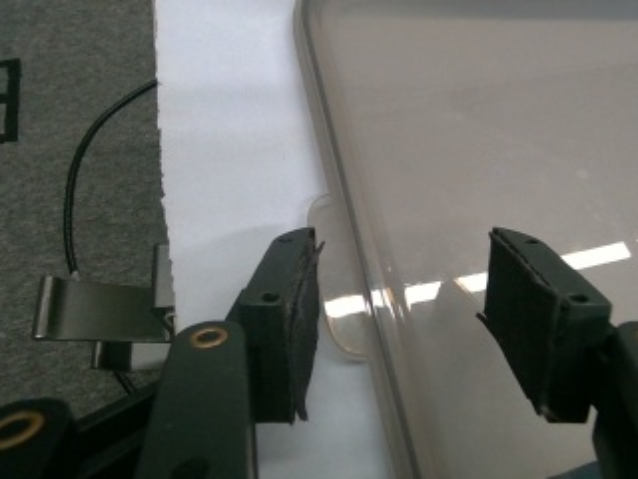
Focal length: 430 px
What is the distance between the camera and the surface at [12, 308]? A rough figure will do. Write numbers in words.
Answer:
Seven hundred twenty-five millimetres
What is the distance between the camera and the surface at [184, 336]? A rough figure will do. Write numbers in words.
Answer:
Sixty-eight millimetres
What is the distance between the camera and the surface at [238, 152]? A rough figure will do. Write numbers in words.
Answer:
One hundred thirty millimetres
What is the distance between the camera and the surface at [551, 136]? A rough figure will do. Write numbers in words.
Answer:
One hundred forty-eight millimetres
